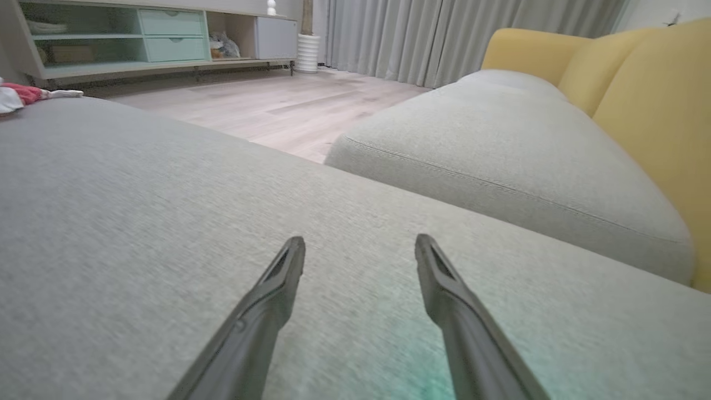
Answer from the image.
The point at (428, 349) appears at a camera distance of 10.6 centimeters.
Measured from the camera, the closer of the point at (384, 379) and the point at (248, 104) is the point at (384, 379).
The range from the camera to the point at (529, 322) is 12.6 centimeters.
The point at (428, 349) lies at a distance from the point at (384, 379) of about 2.2 centimeters.
Of the point at (184, 264) and the point at (395, 53), the more distant from the viewpoint is the point at (395, 53).
